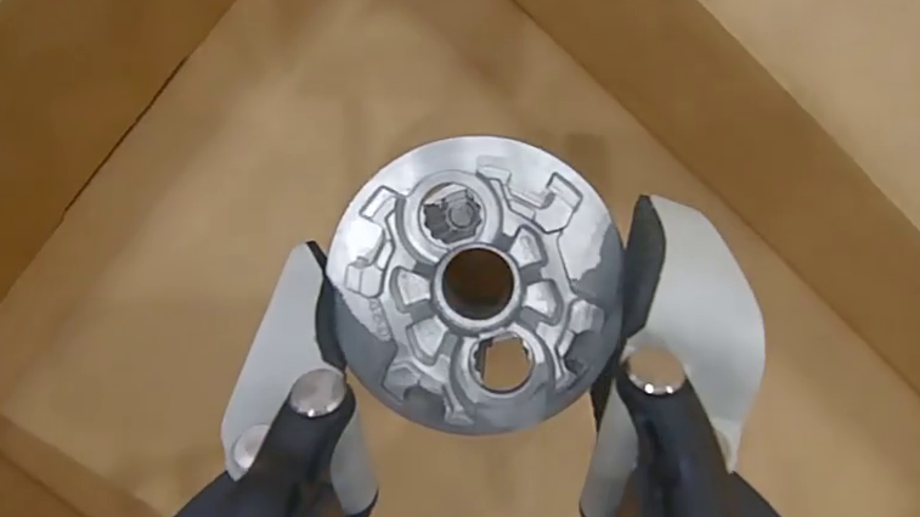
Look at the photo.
the round cast-metal disc near <478, 298> span across: 2 in
sensor-to-round cast-metal disc near <478, 298> distance: 4 in
